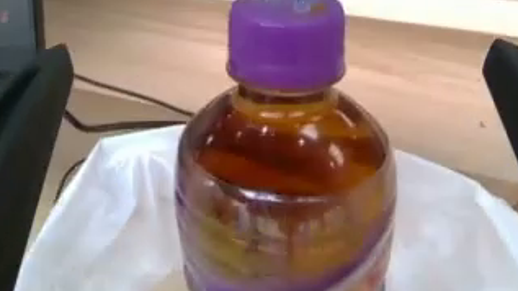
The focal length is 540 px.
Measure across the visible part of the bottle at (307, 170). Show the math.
Actual size ≈ 6.1 cm
Edges: (175, 170), (396, 170)
Apparent size = 396 − 175 = 221 px
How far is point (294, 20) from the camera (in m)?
0.124
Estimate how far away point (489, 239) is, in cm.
21.8
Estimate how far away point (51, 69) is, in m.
0.111
